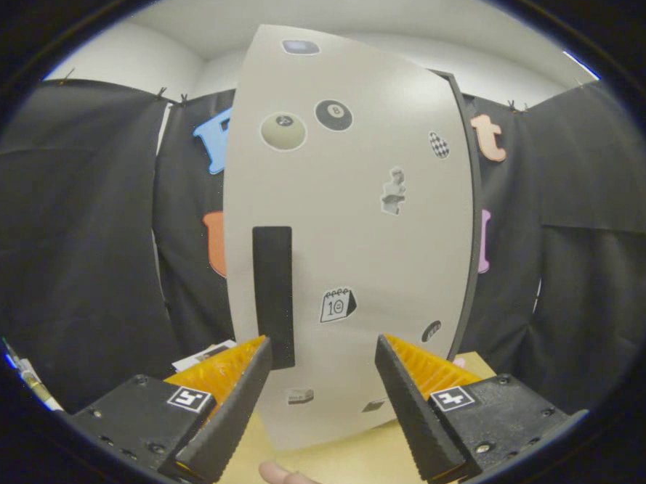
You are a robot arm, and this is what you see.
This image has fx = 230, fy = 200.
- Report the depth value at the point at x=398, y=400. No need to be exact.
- The camera is 0.09 m from the point at x=398, y=400.
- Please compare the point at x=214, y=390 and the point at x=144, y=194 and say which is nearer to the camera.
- The nearer one is the point at x=214, y=390.
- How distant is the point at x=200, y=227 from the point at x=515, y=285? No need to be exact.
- It comes to 1.41 m.
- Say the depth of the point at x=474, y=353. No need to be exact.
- Depth: 0.75 m.
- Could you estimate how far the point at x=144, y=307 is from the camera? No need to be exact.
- Around 0.71 m.
